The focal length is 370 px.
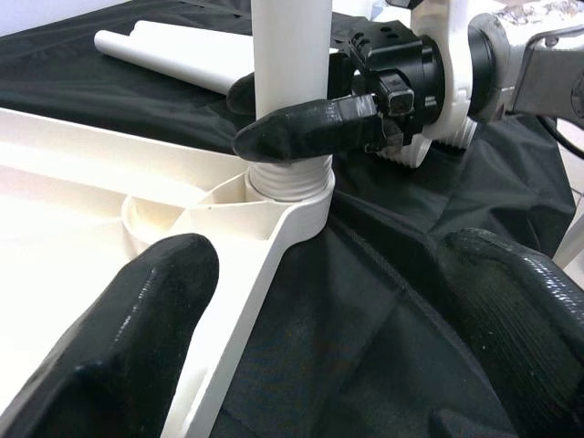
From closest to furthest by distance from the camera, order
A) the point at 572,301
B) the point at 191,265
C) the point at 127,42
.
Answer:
the point at 572,301
the point at 191,265
the point at 127,42

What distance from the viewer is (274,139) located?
0.172m

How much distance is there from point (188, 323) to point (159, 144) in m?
0.187

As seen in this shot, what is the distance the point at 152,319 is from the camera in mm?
64

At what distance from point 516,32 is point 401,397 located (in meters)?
0.186

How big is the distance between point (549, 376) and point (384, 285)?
147 mm

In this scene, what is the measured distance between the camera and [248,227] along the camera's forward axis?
20.2cm

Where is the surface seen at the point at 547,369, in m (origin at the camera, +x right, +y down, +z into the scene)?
(0.043, 0.025, 0.061)

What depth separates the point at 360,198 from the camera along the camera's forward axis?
0.791ft

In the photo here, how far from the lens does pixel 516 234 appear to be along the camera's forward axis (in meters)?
0.248

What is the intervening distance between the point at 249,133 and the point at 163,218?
77 mm

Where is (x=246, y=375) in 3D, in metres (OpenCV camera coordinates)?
(-0.022, 0.070, 0.163)

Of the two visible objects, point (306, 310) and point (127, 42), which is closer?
point (306, 310)

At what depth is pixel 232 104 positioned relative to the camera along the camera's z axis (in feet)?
0.751

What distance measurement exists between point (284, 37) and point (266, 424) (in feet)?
0.544

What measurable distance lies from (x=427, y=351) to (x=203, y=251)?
136mm

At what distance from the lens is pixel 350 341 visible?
18.1cm

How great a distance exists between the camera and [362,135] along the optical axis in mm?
222

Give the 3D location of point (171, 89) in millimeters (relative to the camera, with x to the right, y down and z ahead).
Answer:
(-120, -125, 348)

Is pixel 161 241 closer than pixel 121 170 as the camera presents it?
Yes

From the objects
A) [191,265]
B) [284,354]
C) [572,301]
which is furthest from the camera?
[284,354]

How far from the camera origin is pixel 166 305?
0.228ft

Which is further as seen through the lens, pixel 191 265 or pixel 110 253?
pixel 110 253
